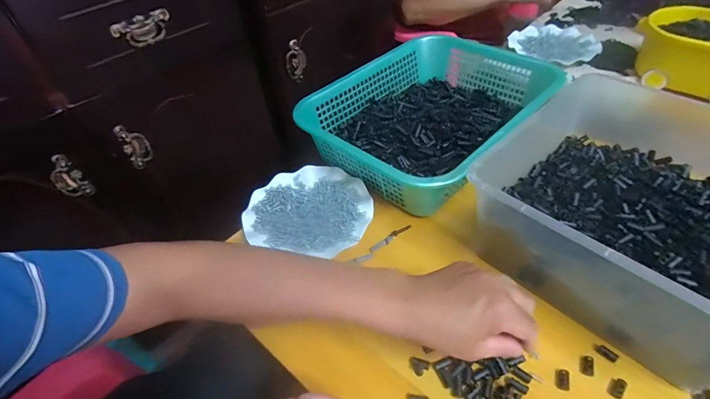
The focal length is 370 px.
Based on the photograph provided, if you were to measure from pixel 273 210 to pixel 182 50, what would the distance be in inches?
13.17

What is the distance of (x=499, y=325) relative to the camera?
1.022 feet

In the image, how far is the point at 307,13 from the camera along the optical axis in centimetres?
74.3

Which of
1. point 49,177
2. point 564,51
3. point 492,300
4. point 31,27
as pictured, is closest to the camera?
point 492,300

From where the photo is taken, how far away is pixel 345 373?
1.323ft

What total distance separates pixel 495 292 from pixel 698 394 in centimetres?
23.8

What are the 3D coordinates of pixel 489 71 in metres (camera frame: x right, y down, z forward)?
(0.254, -0.242, 0.709)

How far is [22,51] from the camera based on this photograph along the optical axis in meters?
0.497

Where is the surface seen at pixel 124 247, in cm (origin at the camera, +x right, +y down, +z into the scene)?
(-20.3, 4.2, 32.9)

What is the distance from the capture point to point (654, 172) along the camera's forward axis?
1.592 feet

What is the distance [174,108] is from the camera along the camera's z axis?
2.285ft

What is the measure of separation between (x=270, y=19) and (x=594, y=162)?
592 mm

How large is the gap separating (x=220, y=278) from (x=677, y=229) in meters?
0.504

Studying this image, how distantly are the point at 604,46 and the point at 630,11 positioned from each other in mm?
209

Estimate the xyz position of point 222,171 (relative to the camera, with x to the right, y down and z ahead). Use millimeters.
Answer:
(-331, -71, 936)

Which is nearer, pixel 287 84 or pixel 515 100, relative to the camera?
pixel 515 100

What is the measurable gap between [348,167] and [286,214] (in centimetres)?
12.2

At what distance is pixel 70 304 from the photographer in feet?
0.917

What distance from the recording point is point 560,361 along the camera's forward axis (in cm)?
38.9

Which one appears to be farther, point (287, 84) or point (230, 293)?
point (287, 84)

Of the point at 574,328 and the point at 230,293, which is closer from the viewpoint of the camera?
the point at 230,293

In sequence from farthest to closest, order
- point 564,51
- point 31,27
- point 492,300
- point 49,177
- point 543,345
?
point 564,51 → point 49,177 → point 31,27 → point 543,345 → point 492,300

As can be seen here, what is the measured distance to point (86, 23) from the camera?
52.2cm
